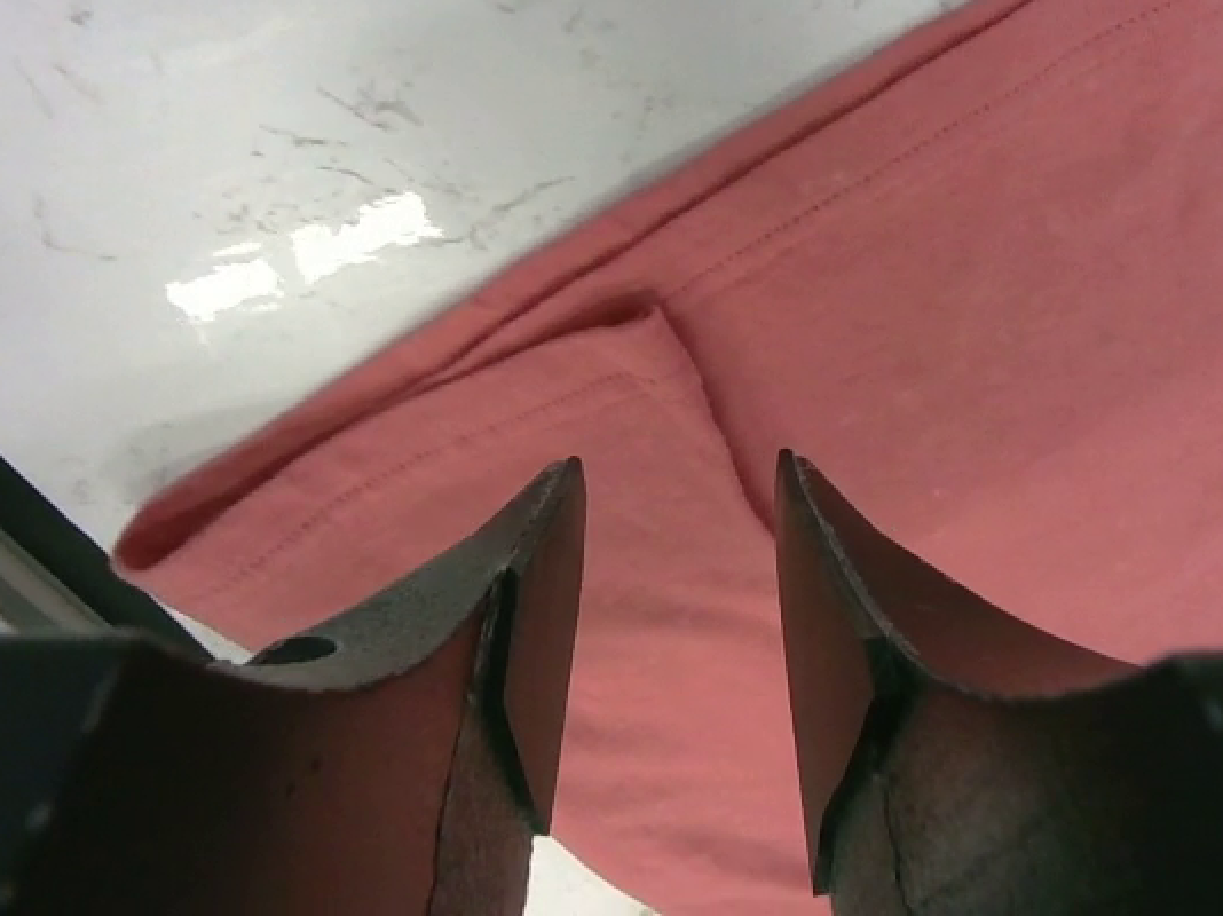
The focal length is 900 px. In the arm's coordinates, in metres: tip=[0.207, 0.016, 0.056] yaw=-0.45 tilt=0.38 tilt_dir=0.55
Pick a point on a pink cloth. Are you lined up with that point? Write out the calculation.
Pink cloth: at (1054, 275)
Where the gripper would land: (630, 349)
Gap right in the image ~ 0.096 m
Gap up in the image ~ 0.005 m
Image right, in the arm's axes = (cos(yaw), sin(yaw)) = (cos(-0.45), sin(-0.45)) = (0.900, -0.435)
Image up, in the arm's axes = (-sin(yaw), cos(yaw)) = (0.435, 0.900)
Move = gap right * image right + gap up * image up = 0.096 * (0.900, -0.435) + 0.005 * (0.435, 0.900) = (0.089, -0.037) m
New position = tip + move = (0.207, 0.016) + (0.089, -0.037) = (0.296, -0.021) m
Distance to move = sqrt(0.089**2 + (-0.037)**2) = 0.096 m
Lined up (within 0.02 m)? 0.096 >= 0.02, so no
